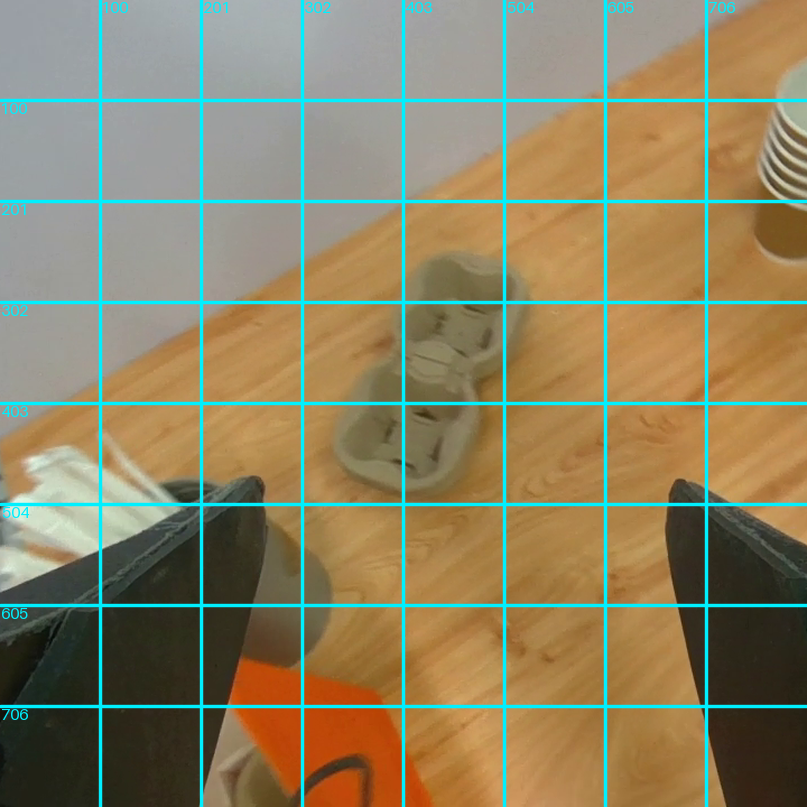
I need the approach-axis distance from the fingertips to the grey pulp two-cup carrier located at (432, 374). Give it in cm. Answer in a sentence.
That'd be 31.1 cm.
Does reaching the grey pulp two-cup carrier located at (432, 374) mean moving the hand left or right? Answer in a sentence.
For the grey pulp two-cup carrier located at (432, 374), it's left.
